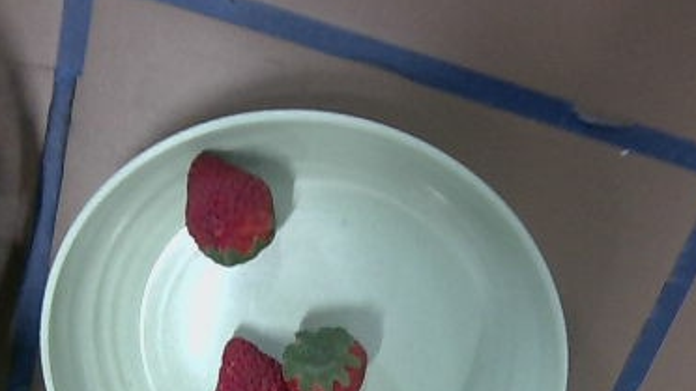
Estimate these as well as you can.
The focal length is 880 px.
narrower than 0.049 m, the strawberry at (231, 204)? True or false? true
The plate at (393, 247) is how far from the strawberry at (231, 204)? Tell me briefly. ~0.064 m
